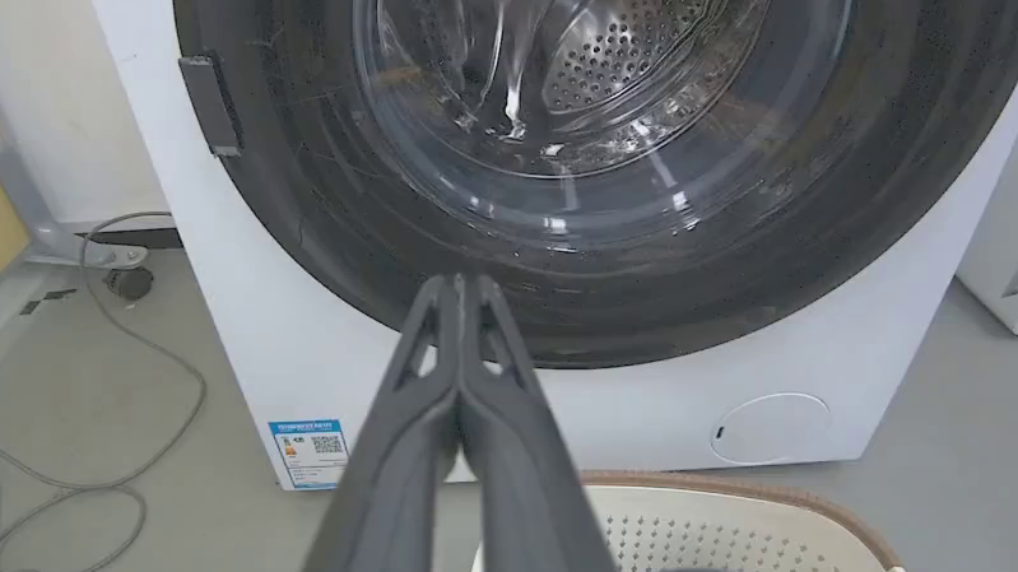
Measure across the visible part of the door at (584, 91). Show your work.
Physical span ≈ 48.2 cm
Endpoints: (189, 91), (1009, 91)
Span in pixels = 1009 - 189 = 820 px
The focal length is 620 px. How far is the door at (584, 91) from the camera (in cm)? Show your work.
Depth = focal length × physical span / span in pixels = 620 × 48.2 / 820 = 36.4 cm
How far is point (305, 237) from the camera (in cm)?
42.9
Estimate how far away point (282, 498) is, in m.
0.68
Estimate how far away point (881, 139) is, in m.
0.39
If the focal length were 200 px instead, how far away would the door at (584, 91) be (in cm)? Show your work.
Depth = focal length × physical span / span in pixels = 200 × 48.2 / 820 = 11.8 cm
